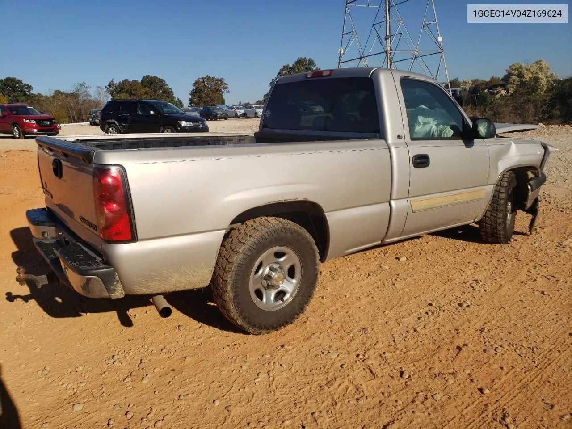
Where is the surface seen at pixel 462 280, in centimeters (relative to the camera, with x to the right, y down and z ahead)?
(169, 63, 428)

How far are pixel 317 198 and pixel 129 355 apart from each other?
1.72 m

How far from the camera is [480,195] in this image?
4641 millimetres

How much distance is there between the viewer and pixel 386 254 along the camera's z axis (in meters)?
4.97

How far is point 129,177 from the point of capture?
253cm

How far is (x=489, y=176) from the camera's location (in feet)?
15.4

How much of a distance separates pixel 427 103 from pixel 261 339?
2.77 metres

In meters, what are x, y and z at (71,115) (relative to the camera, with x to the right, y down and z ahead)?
(-20.72, -9.53, 43.09)

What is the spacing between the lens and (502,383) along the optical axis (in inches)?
108

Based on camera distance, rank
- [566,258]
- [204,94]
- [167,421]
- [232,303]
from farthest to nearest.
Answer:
[204,94], [566,258], [232,303], [167,421]

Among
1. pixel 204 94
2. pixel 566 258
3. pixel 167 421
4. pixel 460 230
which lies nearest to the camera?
pixel 167 421

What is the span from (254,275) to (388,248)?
8.15ft

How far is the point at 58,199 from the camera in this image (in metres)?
3.37

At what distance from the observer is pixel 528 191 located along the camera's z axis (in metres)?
5.18

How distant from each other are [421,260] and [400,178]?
4.45 ft

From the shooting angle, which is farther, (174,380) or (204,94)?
(204,94)

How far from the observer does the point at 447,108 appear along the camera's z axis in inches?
178

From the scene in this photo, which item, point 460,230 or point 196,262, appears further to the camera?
point 460,230

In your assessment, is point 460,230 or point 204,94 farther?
point 204,94

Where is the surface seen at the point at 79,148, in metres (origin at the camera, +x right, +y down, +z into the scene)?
(-1.31, -0.42, 2.84)

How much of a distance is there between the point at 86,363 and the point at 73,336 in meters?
0.42

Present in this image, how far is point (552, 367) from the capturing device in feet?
9.50

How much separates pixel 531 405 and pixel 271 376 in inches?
60.1
